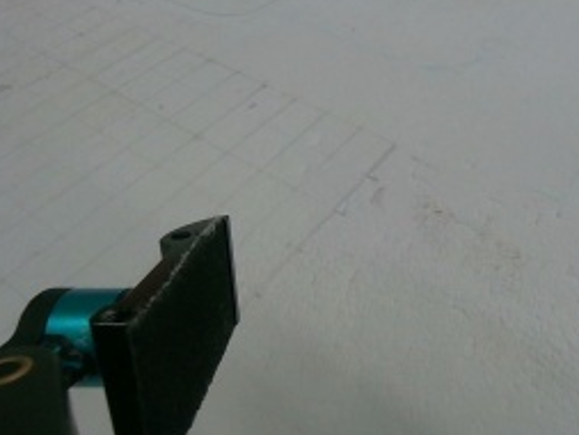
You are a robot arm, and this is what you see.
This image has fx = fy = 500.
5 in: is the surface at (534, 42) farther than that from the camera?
yes
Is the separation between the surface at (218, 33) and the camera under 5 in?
no
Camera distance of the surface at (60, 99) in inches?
10.4
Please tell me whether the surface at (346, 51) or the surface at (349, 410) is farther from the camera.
surface at (346, 51)
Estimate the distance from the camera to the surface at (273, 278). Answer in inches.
7.2
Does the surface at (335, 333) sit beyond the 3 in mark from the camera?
yes
